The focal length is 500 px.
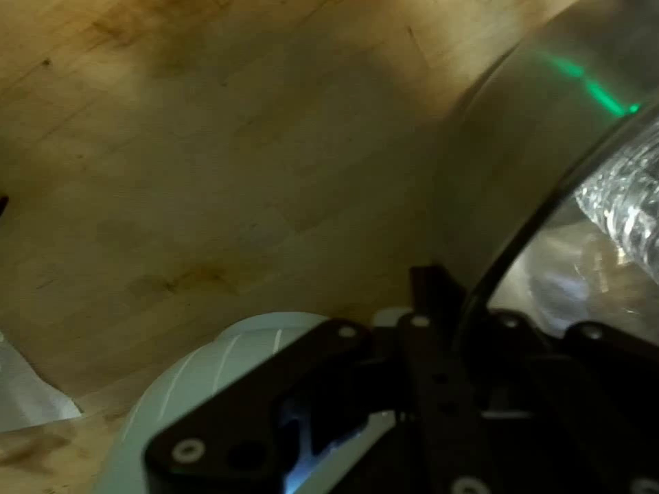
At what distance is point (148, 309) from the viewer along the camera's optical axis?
1.092 feet

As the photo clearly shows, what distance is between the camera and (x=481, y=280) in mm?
121

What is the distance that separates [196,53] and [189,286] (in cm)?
15.0

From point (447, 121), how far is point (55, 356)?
0.313 meters

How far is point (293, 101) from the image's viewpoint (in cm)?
23.6

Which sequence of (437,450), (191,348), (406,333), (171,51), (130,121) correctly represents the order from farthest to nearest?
(191,348) > (130,121) > (171,51) > (406,333) > (437,450)

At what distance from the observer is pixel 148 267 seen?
1.006 feet

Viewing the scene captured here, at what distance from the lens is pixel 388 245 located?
0.298 metres

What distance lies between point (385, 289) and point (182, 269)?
0.127 meters

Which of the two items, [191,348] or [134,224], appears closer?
[134,224]

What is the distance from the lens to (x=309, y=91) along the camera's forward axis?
23.2 cm

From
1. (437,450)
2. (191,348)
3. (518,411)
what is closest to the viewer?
(437,450)

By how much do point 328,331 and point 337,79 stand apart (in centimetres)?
14.6

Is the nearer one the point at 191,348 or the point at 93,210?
the point at 93,210

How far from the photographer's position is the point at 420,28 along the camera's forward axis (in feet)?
0.701

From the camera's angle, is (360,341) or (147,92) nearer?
(360,341)

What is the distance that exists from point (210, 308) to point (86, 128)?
137mm

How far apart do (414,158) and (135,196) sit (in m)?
0.148

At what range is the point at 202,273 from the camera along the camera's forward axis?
0.311 meters

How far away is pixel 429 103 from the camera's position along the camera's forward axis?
23.7 cm

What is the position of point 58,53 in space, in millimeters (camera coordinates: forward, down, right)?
(218, -83, -116)

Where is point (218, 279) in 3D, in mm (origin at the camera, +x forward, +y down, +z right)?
(315, 20, -69)

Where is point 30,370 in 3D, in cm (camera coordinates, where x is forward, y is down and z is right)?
(37.2, 9.0, -21.7)
